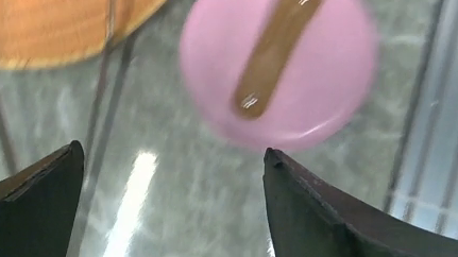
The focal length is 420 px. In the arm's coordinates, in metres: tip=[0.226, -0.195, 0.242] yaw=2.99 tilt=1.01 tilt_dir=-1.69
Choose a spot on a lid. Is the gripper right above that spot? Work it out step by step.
Lid: at (323, 83)
Where the gripper would land: (198, 159)
Gap right in the image: about 0.072 m
Gap up in the image: about 0.039 m
Image right, in the arm's axes = (cos(yaw), sin(yaw)) = (cos(2.99), sin(2.99)) = (-0.989, 0.151)
Image up, in the arm's axes = (-sin(yaw), cos(yaw)) = (-0.151, -0.989)
Move = gap right * image right + gap up * image up = 0.072 * (-0.989, 0.151) + 0.039 * (-0.151, -0.989) = (-0.077, -0.028) m
New position = tip + move = (0.226, -0.195) + (-0.077, -0.028) = (0.149, -0.223) m
Length of the move = sqrt((-0.077)^2 + (-0.028)^2) = 0.082 m
Lined up (within 0.02 m)? 0.082 >= 0.02, so no
